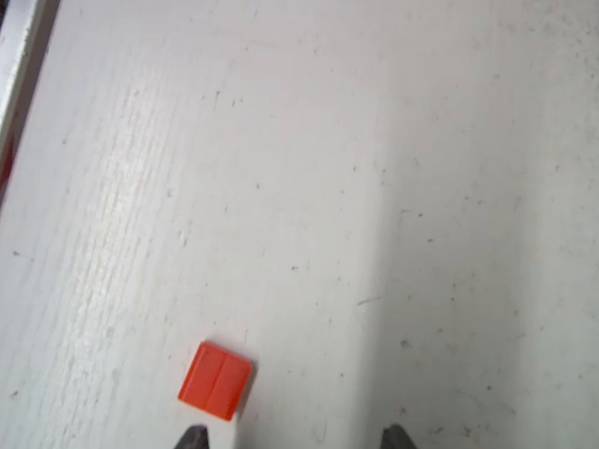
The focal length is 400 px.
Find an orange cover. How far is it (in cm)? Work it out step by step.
Location: (216, 382)
Edge pixels: (189, 369), (244, 392)
Span in the image = sqrt((244 - 189)^2 + (392 - 369)^2) = 60 px
Real span ≈ 1.8 cm
Depth = focal length * real span / span in the image = 400 * 1.8 / 60 = 12.0 cm
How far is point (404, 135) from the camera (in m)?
0.143
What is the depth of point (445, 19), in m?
0.152
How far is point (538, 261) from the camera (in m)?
0.143
